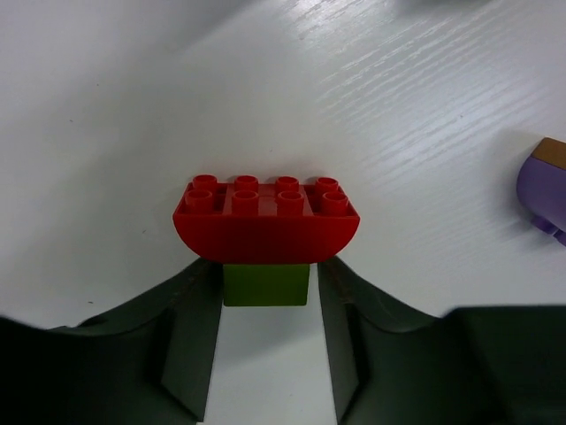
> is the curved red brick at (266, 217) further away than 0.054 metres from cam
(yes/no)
Yes
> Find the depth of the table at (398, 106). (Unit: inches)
It's 5.3 inches away.
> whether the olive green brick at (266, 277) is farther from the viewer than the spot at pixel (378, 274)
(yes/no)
No
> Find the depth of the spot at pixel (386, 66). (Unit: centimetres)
That's 12.8 centimetres.
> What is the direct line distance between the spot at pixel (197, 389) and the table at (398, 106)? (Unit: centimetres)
That's roughly 12.2 centimetres.
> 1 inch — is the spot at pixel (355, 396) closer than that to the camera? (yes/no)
No
